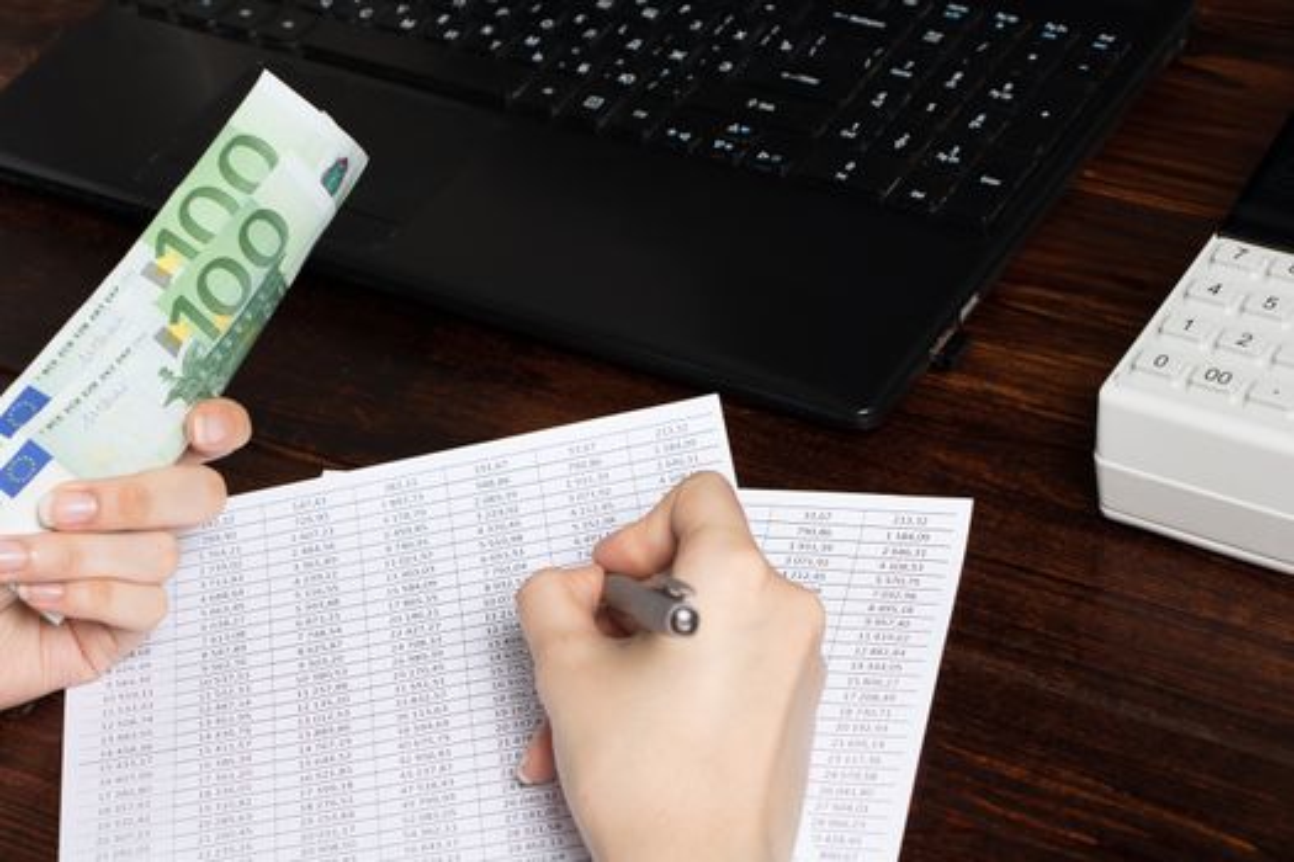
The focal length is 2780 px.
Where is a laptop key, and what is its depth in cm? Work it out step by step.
Location: (415, 60)
Endpoints: (306, 35), (521, 84)
Size in the image = sqrt((521 - 306)^2 + (84 - 35)^2) = 221 px
Physical size ≈ 9.1 cm
Distance = focal length * physical size / size in the image = 2780 * 9.1 / 221 = 114.5 cm
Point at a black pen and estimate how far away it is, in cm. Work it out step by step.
Location: (654, 602)
Endpoints: (605, 584), (698, 619)
Size in the image = sqrt((698 - 605)^2 + (619 - 584)^2) = 99 px
Physical size ≈ 3.0 cm
Distance = focal length * physical size / size in the image = 2780 * 3.0 / 99 = 84.2 cm
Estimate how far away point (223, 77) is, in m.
1.171
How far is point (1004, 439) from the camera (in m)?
0.988
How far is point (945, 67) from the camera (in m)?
1.067
